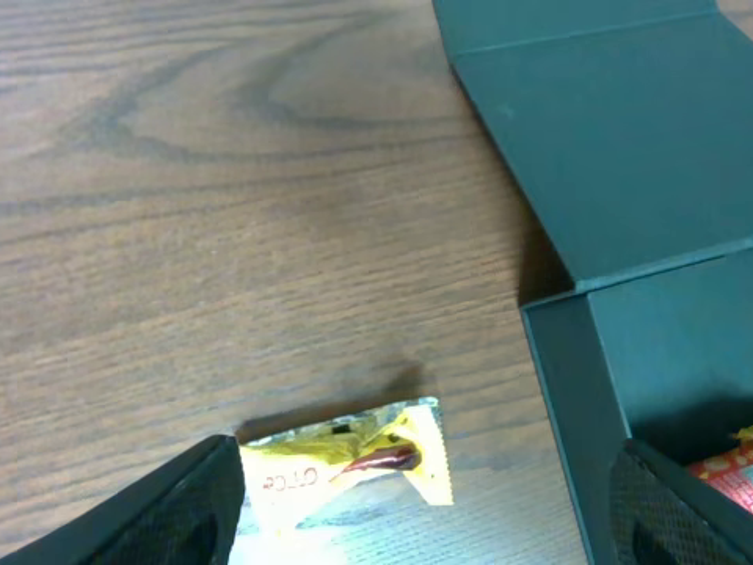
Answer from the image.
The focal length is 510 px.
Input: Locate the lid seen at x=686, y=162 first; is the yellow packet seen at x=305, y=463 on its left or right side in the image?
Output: Left.
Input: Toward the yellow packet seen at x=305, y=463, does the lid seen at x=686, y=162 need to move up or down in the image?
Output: Down.
